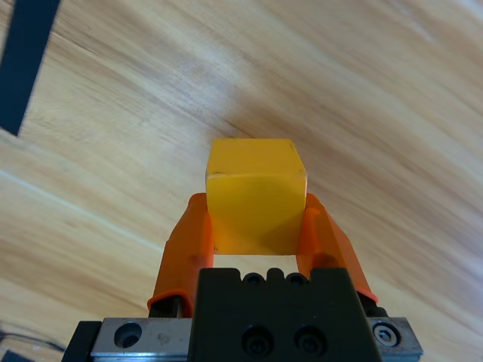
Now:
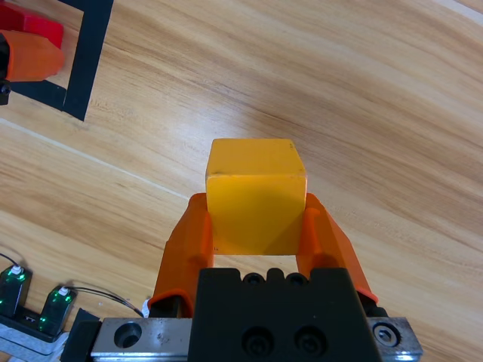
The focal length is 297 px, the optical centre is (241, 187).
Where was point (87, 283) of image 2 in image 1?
[18, 326]
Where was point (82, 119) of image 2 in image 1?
[16, 134]
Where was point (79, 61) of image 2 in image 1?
[12, 51]
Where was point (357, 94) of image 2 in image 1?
[394, 158]
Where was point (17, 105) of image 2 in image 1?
out of view
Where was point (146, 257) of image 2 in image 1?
[100, 305]
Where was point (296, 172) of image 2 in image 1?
moved
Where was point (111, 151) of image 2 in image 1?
[58, 182]
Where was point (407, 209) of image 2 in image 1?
[415, 286]
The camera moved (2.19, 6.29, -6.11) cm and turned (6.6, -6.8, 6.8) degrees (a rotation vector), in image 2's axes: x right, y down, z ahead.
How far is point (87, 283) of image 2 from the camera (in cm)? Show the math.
Match in image 1: (18, 326)
Lens distortion: small
Corrected for the turn = (18, 326) rotated by (-6.6, 6.8, -6.8) degrees = (76, 381)
Shift in y = 381 − 283 = 98 px
Pixels from centre = 381 − 187 = 194 px
Depth = (focal length × move down − pixels from centre × move ahead) / shift = (297 × 6.29 − 194 × (-6.11)) / 98 = (1868.13 − (-1185.34)) / 98 = 3053.47 / 98 = 31.2 cm
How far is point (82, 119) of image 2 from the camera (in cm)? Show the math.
Match in image 1: (16, 134)
Lens distortion: small
Corrected for the turn = (16, 134) rotated by (-6.6, 6.8, -6.8) degrees = (66, 194)
Shift in y = 194 − 119 = 75 px
Pixels from centre = 194 − 187 = 7 px
Depth = (focal length × move down − pixels from centre × move ahead) / shift = (297 × 6.29 − 7 × (-6.11)) / 75 = (1868.13 − (-42.77)) / 75 = 1910.9 / 75 = 25.5 cm
